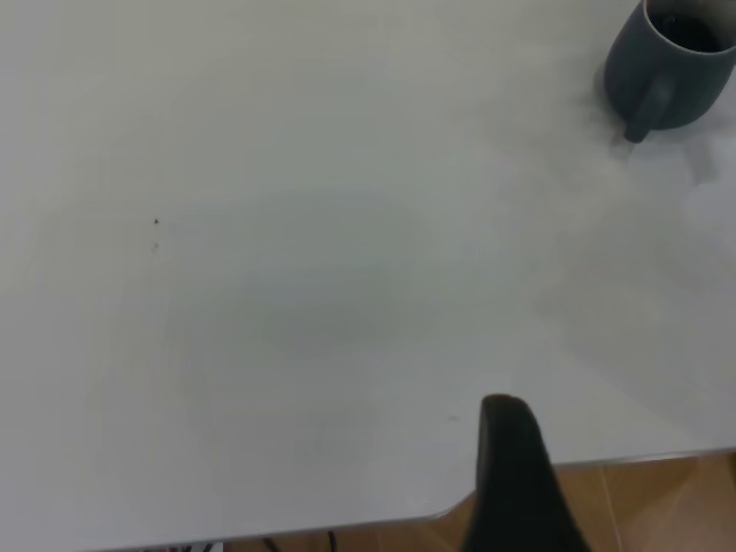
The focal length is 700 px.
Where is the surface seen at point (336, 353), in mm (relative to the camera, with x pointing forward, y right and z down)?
(495, -28, 49)

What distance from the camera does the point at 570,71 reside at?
2.009ft

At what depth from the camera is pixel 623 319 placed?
51.2 centimetres

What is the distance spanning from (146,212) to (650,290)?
0.38 m

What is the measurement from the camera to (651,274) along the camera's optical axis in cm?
52.8

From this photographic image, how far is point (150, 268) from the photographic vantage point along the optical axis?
0.52m

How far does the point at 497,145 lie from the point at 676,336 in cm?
20.2

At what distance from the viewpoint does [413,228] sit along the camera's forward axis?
54.1cm

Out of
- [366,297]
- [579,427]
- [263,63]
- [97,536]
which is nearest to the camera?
[97,536]

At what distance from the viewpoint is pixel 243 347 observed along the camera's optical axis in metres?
0.49

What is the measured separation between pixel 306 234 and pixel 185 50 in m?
0.21

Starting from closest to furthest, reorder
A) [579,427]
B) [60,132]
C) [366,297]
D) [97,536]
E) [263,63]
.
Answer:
[97,536] → [579,427] → [366,297] → [60,132] → [263,63]

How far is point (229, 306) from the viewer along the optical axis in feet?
1.67

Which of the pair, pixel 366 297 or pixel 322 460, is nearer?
pixel 322 460

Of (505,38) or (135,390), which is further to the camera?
(505,38)

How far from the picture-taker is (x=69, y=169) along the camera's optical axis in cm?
55.5

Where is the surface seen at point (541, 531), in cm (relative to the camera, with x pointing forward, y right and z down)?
(8.3, 1.9, 2.9)

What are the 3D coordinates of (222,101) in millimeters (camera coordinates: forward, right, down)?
(588, -127, -152)

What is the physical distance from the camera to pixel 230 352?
19.41 inches

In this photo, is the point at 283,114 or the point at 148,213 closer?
the point at 148,213

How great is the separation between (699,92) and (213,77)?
386mm

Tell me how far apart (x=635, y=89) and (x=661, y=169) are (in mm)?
68

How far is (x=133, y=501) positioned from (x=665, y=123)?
0.48 metres
